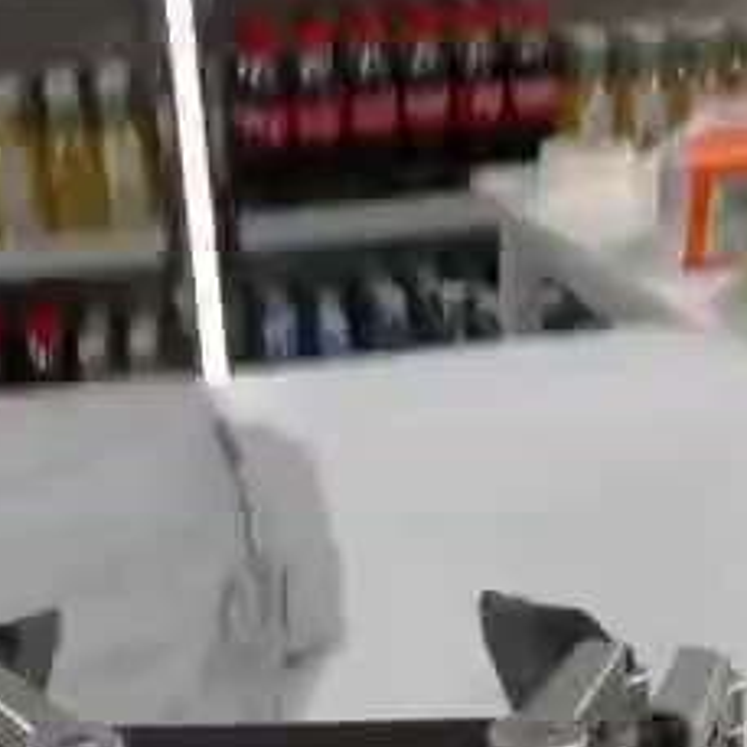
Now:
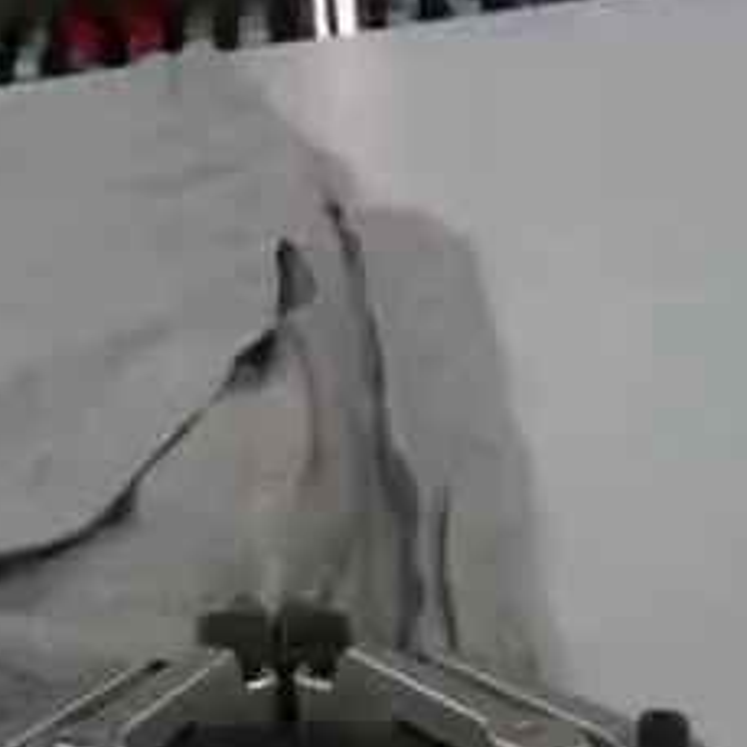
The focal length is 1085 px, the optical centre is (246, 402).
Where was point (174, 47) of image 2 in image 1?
[70, 346]
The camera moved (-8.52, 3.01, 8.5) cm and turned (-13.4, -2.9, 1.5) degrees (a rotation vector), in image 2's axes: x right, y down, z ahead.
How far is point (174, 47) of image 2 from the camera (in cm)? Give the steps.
In image 1: (70, 346)
Lens distortion: small
Without the rotation = (70, 346) rotated by (13.4, 2.9, -1.5) degrees = (115, 89)
Disparity in x = 115 − 174 = -59 px
Pixels from centre = 115 − 246 = -131 px
Depth = (focal length × move right − pixels from centre × move ahead) / disparity = (1085 × (-8.52) − (-131) × 8.5) / (-59) = (-9244.2 − (-1113.5)) / (-59) = -8130.7 / (-59) = 137.8 cm
